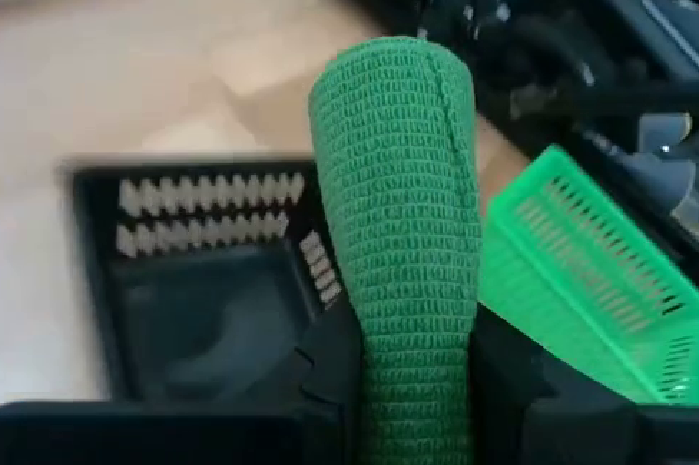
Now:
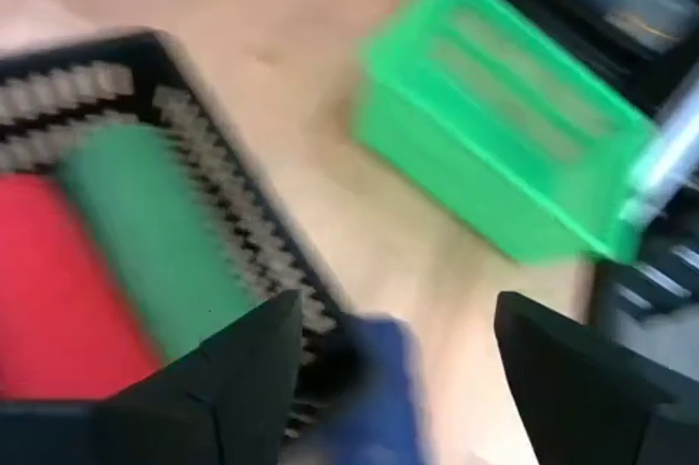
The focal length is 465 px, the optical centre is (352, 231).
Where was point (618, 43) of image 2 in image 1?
[673, 230]
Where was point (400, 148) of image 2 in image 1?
[495, 290]
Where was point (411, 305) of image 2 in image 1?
hidden
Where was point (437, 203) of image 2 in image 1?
hidden
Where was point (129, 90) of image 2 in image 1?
[295, 198]
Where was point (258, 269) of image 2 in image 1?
hidden
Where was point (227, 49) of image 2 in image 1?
hidden
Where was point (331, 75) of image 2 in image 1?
hidden
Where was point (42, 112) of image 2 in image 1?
[228, 202]
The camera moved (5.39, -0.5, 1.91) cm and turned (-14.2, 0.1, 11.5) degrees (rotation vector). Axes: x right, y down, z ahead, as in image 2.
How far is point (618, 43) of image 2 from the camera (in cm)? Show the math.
Same point in image 1: (673, 230)
Lens distortion: small
Without the rotation = (673, 230) rotated by (14.2, -0.1, -11.5) degrees = (669, 45)
Disparity in x = 669 - 618 = 51 px
Pixels from centre = 669 - 352 = 317 px
Depth = (focal length * move right - pixels from centre * move ahead) / disparity = (465 * 5.39 - 317 * 1.91) / 51 = (2506.35 - 605.47) / 51 = 1900.88 / 51 = 37.3 cm
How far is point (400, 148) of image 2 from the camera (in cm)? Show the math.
Same point in image 1: (495, 290)
Lens distortion: small
Without the rotation = (495, 290) rotated by (14.2, -0.1, -11.5) degrees = (492, 145)
Disparity in x = 492 - 400 = 92 px
Pixels from centre = 492 - 352 = 140 px
Depth = (focal length * move right - pixels from centre * move ahead) / disparity = (465 * 5.39 - 140 * 1.91) / 92 = (2506.35 - 267.4) / 92 = 2238.95 / 92 = 24.3 cm
